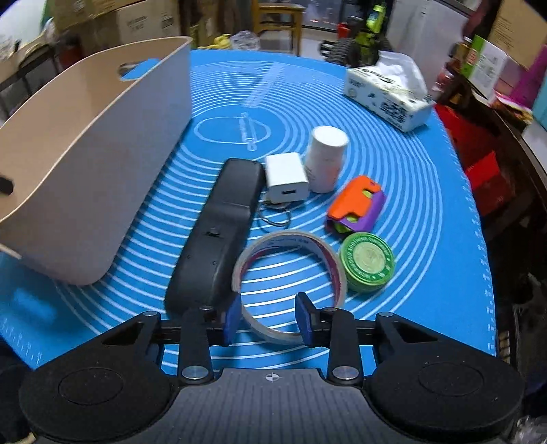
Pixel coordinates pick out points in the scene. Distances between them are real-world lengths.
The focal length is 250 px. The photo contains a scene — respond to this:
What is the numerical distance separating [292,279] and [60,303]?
21.7 cm

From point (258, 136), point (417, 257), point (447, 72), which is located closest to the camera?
point (417, 257)

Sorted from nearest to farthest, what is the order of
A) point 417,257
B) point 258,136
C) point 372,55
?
point 417,257
point 258,136
point 372,55

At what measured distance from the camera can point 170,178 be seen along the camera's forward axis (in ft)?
0.830

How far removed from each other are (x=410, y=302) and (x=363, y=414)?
7.21 inches

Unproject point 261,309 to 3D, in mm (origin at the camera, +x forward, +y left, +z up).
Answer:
(188, 10, -52)

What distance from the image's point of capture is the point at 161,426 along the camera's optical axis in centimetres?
3.8

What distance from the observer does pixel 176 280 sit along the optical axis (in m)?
0.175

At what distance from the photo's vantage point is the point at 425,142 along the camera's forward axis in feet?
1.072

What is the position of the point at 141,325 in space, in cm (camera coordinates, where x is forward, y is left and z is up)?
(8.0, 4.8, -3.0)

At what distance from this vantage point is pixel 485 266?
219 millimetres

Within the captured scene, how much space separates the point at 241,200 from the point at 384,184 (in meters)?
0.162

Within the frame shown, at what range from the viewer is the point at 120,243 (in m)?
0.196

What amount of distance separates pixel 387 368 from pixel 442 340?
0.083 feet

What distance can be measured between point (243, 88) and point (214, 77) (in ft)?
0.272

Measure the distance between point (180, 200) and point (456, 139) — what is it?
1015 mm

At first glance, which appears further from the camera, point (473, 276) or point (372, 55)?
point (372, 55)

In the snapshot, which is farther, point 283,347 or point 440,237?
point 440,237

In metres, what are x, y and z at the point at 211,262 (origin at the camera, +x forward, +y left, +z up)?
(0.184, 0.046, -0.016)

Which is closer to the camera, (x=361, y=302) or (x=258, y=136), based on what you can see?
(x=361, y=302)

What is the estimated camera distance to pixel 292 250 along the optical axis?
8.50 inches

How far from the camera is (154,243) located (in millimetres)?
211

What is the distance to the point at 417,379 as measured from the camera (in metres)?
0.049
